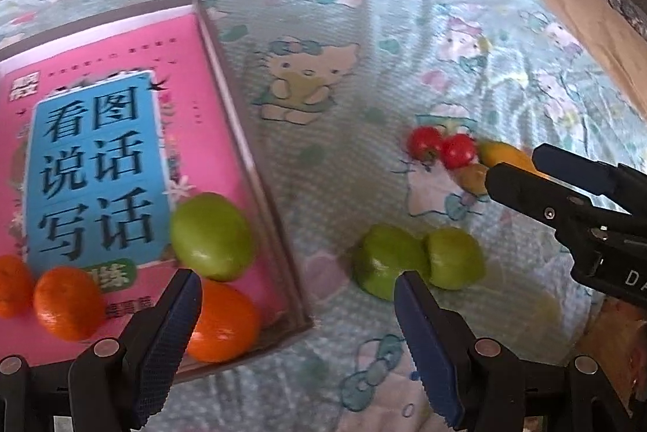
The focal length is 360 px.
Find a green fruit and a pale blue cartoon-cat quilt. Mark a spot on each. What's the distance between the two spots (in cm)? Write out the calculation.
Green fruit: pixel (210, 235), depth ≈ 17.7 cm
Pale blue cartoon-cat quilt: pixel (355, 38), depth ≈ 34.8 cm
Gap across the image ≈ 20.4 cm
Depth gap = 34.8 − 17.7 = 17.1 cm
Distance = √(gap across the image² + depth gap²) = √(20.4² + 17.1²) = 26.6 cm
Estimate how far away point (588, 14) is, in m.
0.56
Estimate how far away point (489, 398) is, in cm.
5.8
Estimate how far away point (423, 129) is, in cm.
28.4
